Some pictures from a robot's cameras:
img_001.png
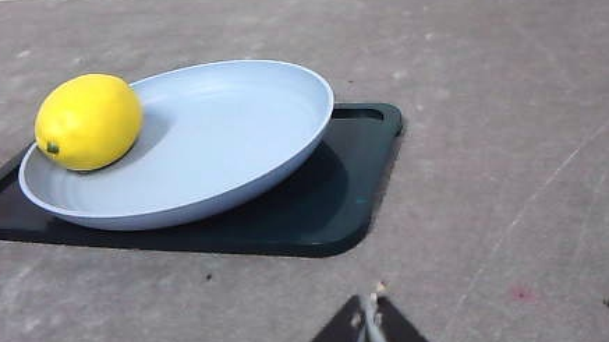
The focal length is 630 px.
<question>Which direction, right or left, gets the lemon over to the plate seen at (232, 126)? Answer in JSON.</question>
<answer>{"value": "right"}</answer>
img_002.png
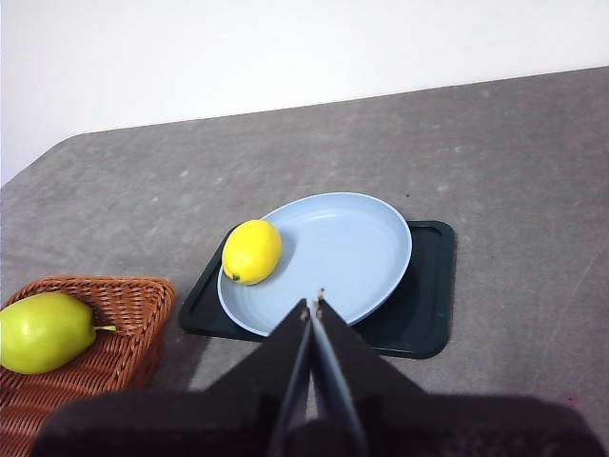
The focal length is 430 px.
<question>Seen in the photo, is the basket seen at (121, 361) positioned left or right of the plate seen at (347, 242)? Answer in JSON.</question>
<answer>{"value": "left"}</answer>
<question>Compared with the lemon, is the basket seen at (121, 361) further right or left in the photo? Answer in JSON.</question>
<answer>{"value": "left"}</answer>
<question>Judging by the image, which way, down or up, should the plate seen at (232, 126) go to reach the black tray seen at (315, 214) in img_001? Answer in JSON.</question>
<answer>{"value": "down"}</answer>
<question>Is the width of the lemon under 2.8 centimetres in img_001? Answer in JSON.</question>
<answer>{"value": false}</answer>
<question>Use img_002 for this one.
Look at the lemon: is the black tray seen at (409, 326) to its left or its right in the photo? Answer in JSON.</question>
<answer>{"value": "right"}</answer>
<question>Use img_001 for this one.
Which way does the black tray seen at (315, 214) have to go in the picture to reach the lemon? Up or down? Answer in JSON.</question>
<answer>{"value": "up"}</answer>
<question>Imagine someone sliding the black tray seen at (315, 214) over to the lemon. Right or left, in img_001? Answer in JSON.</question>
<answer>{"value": "left"}</answer>
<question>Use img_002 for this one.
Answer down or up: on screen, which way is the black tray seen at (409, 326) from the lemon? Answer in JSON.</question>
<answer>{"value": "down"}</answer>
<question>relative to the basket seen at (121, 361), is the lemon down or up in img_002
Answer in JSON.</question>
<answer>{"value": "up"}</answer>
